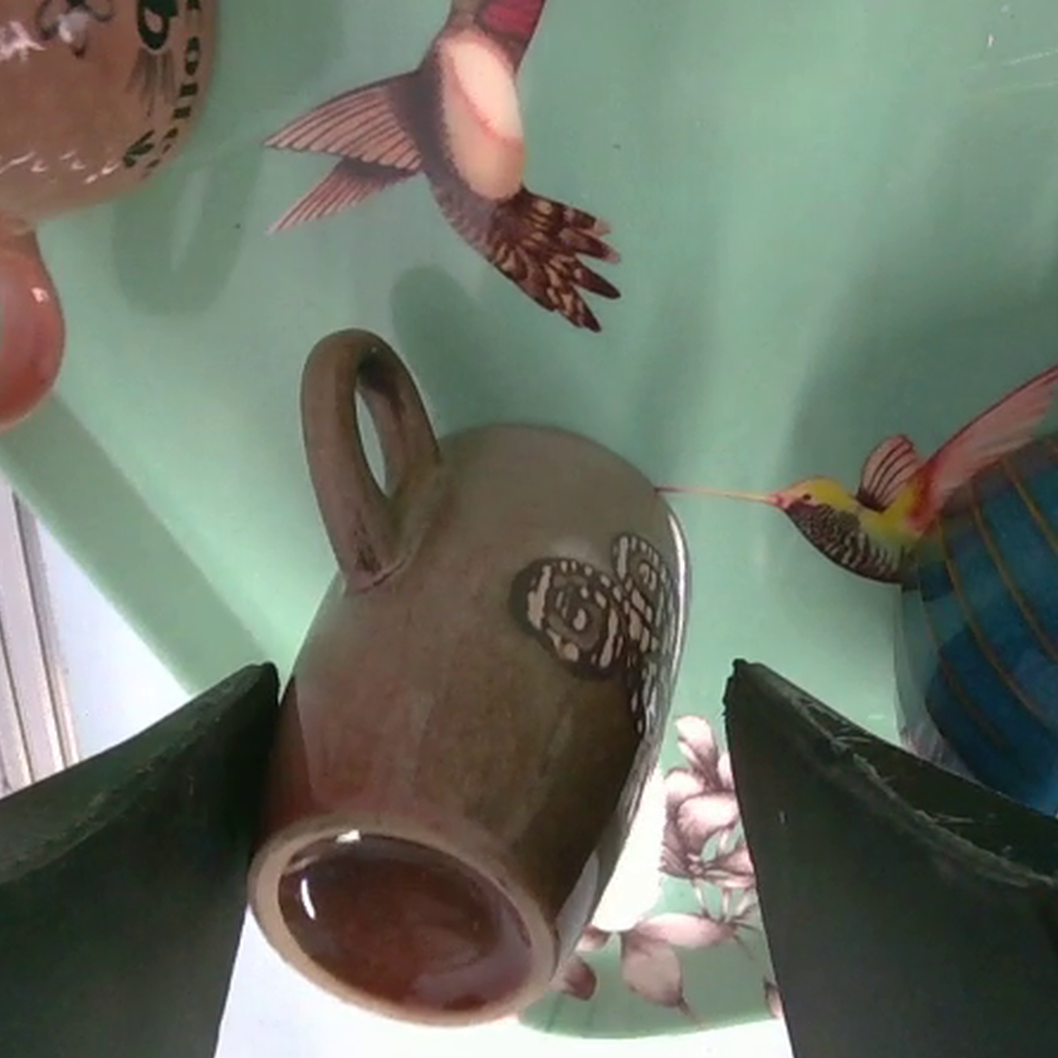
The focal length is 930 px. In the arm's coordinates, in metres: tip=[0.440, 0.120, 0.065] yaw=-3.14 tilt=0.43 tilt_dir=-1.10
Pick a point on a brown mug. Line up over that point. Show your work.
Brown mug: at (471, 716)
Spot straight below the gripper: (502, 680)
Error right in the picture ≈ 0.003 m
Error up in the picture ≈ 0.015 m (measured in the arm's xy plane; from this camera angle, the point appears below the landing spot)
Picture right, in the arm's axes = (cos(yaw), sin(yaw)) = (cos(-3.14), sin(-3.14)) = (-1.000, -0.002)
Picture up, in the arm's axes = (-sin(yaw), cos(yaw)) = (0.002, -1.000)
Move = error right × picture right + error up × picture up = 0.003 × (-1.000, -0.002) + 0.015 × (0.002, -1.000) = (-0.003, -0.015) m
Target = tip + move = (0.440, 0.120) + (-0.003, -0.015) = (0.437, 0.105) m
Distance to move = √((-0.003)² + (-0.015)²) = 0.015 m
Lined up to begin with (within 0.02 m)? 0.015 < 0.02, so yes
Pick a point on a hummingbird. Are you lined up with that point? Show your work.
Hummingbird: at (441, 122)
Spot straight below the gripper: (502, 680)
Error right in the picture ≈ -0.017 m
Error up in the picture ≈ 0.079 m
Picture right, in the arm's axes = (cos(yaw), sin(yaw)) = (cos(-3.14), sin(-3.14)) = (-1.000, -0.002)
Picture up, in the arm's axes = (-sin(yaw), cos(yaw)) = (0.002, -1.000)
Move = error right × picture right + error up × picture up = -0.017 × (-1.000, -0.002) + 0.079 × (0.002, -1.000) = (0.017, -0.079) m
Target = tip + move = (0.440, 0.120) + (0.017, -0.079) = (0.457, 0.041) m
Distance to move = √(0.017² + (-0.079)²) = 0.081 m
Lined up (within 0.02 m)? 0.081 ≥ 0.02, so no
